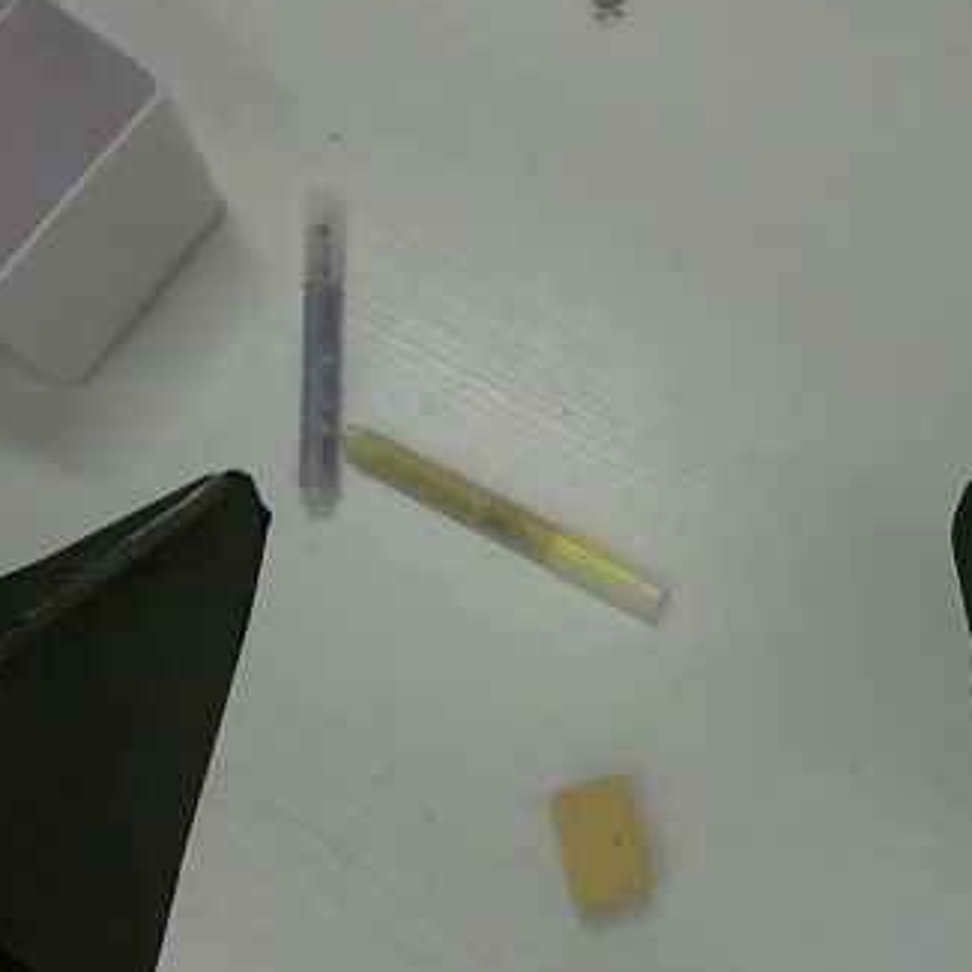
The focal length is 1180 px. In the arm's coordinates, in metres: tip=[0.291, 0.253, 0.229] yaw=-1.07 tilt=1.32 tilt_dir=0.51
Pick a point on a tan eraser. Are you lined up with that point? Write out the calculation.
Tan eraser: at (605, 859)
Where the gripper would land if lowered vertically: (631, 745)
Gap right in the picture ≈ -0.007 m
Gap up in the picture ≈ -0.032 m
Picture right, in the arm's axes = (cos(yaw), sin(yaw)) = (cos(-1.07), sin(-1.07)) = (0.480, -0.877)
Picture up, in the arm's axes = (-sin(yaw), cos(yaw)) = (0.877, 0.480)
Move = gap right × picture right + gap up × picture up = -0.007 × (0.480, -0.877) + (-0.032) × (0.877, 0.480) = (-0.031, -0.009) m
Goal = tip + move = (0.291, 0.253) + (-0.031, -0.009) = (0.260, 0.244) m
Distance to move = √((-0.031)² + (-0.009)²) = 0.032 m
Lined up (within 0.02 m)? 0.032 ≥ 0.02, so no
